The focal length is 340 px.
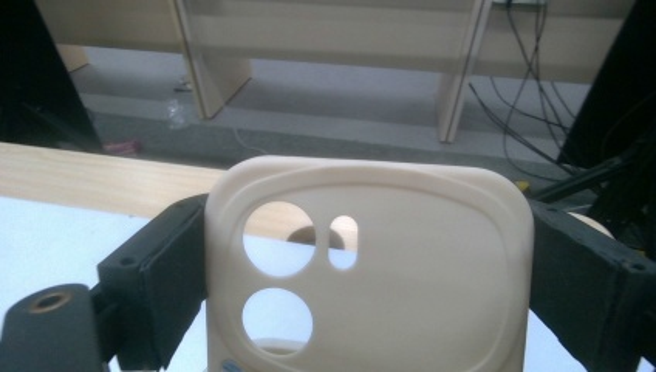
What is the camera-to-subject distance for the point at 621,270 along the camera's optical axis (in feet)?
0.206

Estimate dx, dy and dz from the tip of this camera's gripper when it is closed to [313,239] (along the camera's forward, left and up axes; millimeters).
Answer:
(163, 21, -37)

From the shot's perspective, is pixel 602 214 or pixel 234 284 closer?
pixel 234 284

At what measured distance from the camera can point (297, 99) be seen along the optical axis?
195.8cm

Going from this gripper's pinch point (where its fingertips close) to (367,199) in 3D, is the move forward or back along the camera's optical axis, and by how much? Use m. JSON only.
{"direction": "back", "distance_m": 0.032}

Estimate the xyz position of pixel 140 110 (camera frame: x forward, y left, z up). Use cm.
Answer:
(183.7, 103.2, 41.4)

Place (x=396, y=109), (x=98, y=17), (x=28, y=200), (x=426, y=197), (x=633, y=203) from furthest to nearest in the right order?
(x=396, y=109), (x=98, y=17), (x=633, y=203), (x=28, y=200), (x=426, y=197)

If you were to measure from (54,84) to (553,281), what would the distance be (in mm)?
1491

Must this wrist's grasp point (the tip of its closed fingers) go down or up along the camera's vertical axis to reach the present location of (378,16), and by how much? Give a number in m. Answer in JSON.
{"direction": "up", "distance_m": 0.659}

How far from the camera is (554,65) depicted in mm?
1226

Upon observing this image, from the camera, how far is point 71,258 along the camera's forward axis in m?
0.248

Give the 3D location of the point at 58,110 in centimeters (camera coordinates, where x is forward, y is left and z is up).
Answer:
(120.1, 97.1, 27.2)

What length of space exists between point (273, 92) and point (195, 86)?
0.511 m

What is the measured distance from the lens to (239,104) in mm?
1891

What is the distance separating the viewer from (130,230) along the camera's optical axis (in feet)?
0.881

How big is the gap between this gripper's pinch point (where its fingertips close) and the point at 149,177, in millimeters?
307

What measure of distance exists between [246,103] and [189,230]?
1.937 m

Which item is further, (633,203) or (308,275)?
(633,203)

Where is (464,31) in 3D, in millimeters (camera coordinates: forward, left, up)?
(1246, -510, 575)

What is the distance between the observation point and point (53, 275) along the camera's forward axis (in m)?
0.237

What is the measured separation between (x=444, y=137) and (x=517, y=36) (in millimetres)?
530

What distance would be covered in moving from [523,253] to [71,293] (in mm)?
95

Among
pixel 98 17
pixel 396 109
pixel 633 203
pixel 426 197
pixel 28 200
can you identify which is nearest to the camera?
pixel 426 197

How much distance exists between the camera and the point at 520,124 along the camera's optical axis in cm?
167.0

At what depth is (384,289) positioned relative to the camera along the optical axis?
83mm

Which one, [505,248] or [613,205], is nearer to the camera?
[505,248]

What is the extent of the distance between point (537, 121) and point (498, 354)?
191.0 cm
